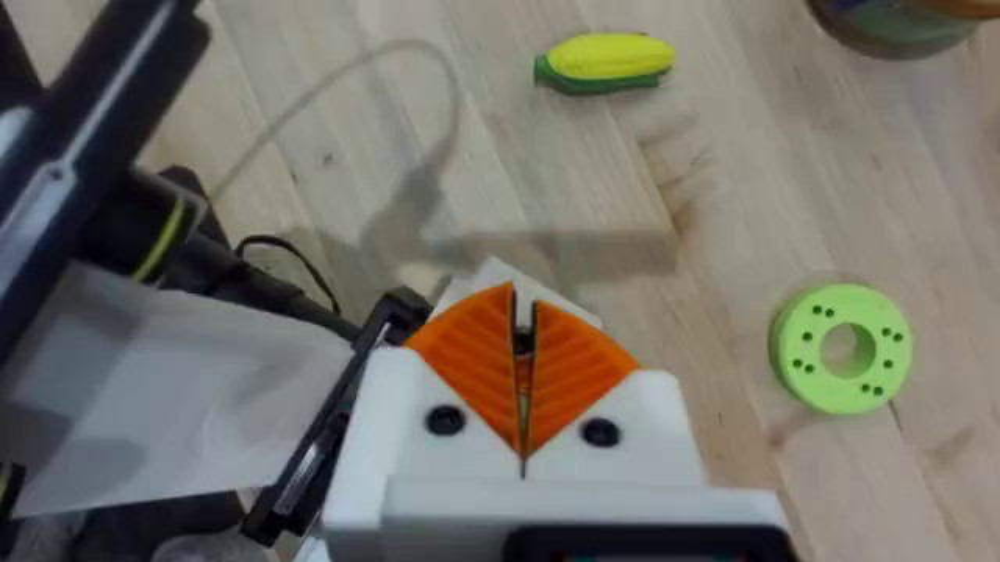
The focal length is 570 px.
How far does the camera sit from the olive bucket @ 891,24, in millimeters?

347mm

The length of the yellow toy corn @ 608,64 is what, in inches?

3.6in

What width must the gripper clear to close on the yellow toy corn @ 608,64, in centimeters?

3.7cm

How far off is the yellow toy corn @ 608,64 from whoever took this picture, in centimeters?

36.1cm

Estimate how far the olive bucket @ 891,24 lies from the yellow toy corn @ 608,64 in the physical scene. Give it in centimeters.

17.1cm

